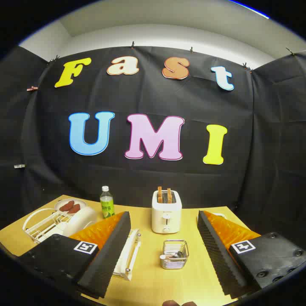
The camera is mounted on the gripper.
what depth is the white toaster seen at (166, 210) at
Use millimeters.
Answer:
490 mm
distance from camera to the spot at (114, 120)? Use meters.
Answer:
0.814 m
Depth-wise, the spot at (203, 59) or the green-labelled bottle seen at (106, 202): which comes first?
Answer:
the green-labelled bottle seen at (106, 202)
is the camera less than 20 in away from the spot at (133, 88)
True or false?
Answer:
false
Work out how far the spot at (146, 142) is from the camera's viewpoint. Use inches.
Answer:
32.7 in
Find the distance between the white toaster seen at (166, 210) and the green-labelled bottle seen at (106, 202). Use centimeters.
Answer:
26.9 cm
